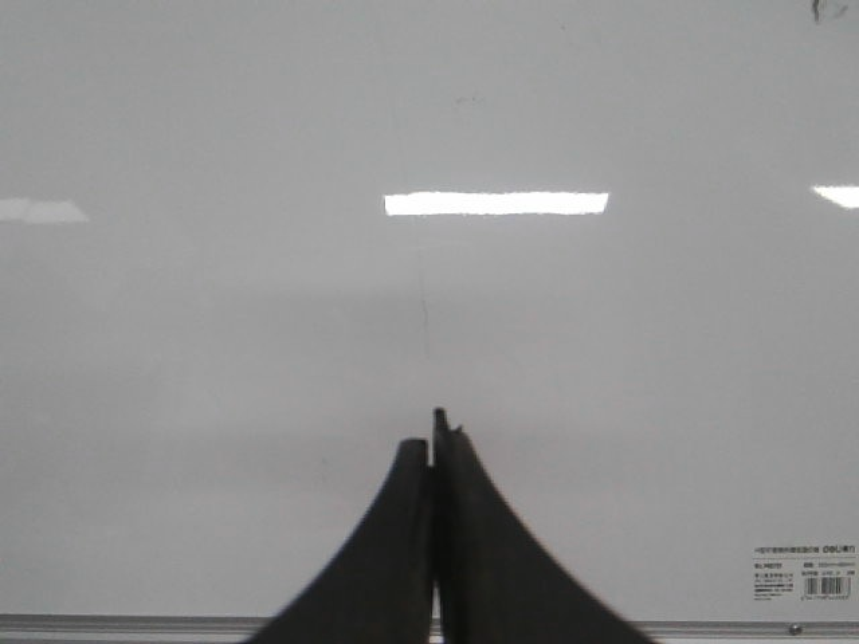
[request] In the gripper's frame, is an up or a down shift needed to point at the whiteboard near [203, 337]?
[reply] down
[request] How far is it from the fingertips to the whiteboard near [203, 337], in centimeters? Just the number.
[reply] 22.8
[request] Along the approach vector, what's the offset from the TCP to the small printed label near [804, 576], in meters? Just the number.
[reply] 0.166
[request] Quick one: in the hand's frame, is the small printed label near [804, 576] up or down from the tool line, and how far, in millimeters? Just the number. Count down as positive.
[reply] 170
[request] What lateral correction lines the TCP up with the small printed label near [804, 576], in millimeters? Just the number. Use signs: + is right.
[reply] 184
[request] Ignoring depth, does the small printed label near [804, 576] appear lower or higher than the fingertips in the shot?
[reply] lower
